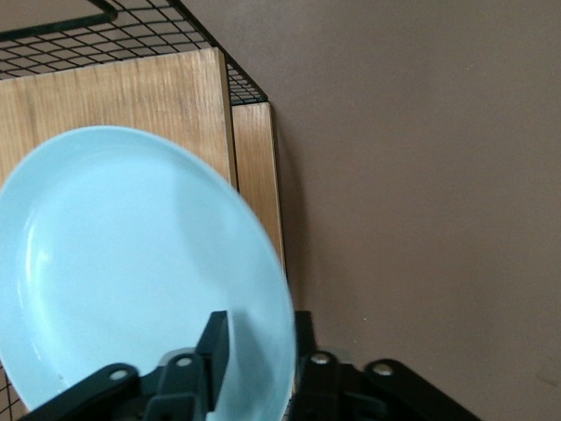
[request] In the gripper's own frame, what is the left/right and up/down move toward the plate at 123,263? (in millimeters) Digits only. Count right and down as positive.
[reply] -72, -24
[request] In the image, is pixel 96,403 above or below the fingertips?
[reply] below
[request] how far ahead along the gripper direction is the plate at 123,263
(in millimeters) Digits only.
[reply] 25
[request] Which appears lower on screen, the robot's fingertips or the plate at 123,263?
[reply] the robot's fingertips
